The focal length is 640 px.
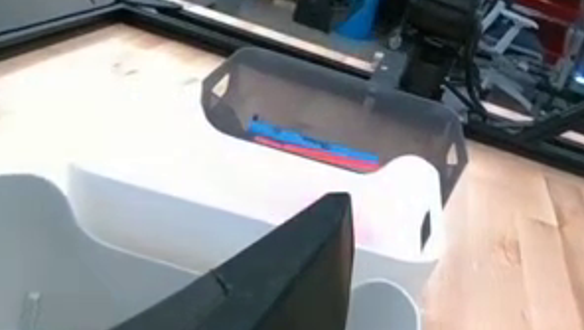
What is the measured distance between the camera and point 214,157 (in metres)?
0.429

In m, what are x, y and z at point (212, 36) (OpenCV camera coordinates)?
(-0.091, -0.155, 0.796)

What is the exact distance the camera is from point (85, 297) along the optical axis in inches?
12.33

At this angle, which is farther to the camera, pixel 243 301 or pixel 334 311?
pixel 334 311

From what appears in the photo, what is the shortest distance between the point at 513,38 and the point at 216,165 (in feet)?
13.073

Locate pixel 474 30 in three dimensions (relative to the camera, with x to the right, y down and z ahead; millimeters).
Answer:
(208, -154, 702)

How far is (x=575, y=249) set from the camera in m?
0.548

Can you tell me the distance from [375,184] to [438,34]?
1.170 ft

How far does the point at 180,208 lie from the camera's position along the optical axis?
31.8cm

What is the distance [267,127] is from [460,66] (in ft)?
1.050

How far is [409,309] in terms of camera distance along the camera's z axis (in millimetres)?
280

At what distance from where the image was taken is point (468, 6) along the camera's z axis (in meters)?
0.683

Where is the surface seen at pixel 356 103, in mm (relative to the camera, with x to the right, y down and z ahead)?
(56, -52, 542)

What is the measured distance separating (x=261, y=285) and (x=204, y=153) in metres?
0.357

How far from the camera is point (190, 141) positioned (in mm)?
426

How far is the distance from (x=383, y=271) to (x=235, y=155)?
0.153 m

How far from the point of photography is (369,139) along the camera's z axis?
547mm

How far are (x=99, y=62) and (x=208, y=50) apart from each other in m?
0.150

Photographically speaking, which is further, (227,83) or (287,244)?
(227,83)

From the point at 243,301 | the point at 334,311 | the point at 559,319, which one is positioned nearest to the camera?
the point at 243,301

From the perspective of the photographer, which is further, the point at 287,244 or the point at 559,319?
the point at 559,319

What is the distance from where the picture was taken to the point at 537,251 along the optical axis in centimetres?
52.9

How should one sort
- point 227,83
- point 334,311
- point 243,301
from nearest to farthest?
point 243,301 < point 334,311 < point 227,83
